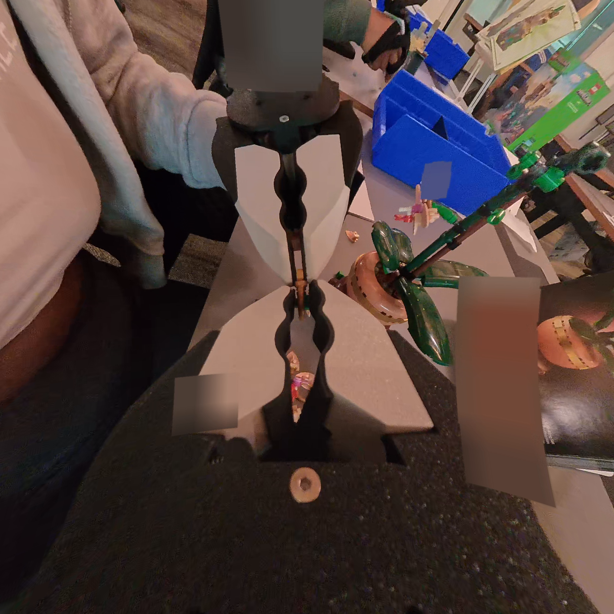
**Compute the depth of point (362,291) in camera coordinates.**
0.253 m

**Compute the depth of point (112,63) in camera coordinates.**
0.242 m

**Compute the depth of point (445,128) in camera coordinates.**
0.564 m

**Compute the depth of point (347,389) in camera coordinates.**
0.072 m

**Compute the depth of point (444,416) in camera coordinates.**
0.066 m

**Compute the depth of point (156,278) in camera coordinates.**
0.343 m

